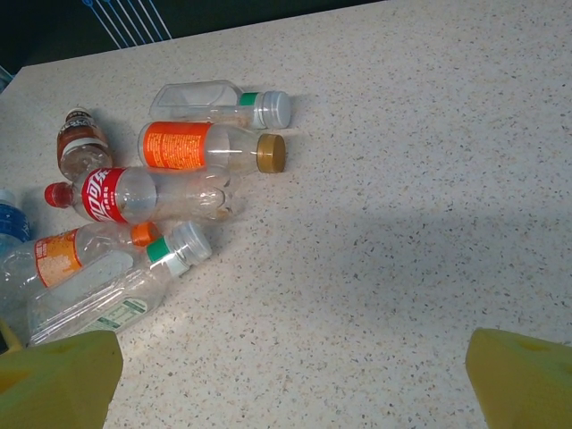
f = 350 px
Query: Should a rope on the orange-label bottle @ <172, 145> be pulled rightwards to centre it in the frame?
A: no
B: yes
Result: B
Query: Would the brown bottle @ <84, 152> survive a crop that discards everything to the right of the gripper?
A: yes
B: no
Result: A
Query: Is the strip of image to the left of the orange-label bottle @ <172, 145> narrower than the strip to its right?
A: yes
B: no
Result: A
